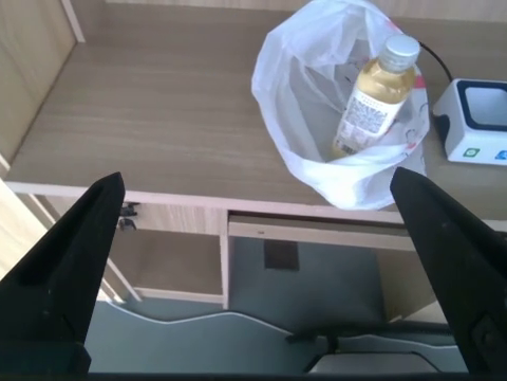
For horizontal centring in the image, the bottle has to move to the left.
If the bag at pixel column 319, row 48 were picked up and set down at the cap at pixel column 398, row 56, it would have traveled across the image to the right.
Along the camera's depth axis, the bag at pixel column 319, row 48 relative to the bottle is farther.
the depth move for the cap at pixel column 398, row 56 to reach the bag at pixel column 319, row 48, relative to the camera, is farther
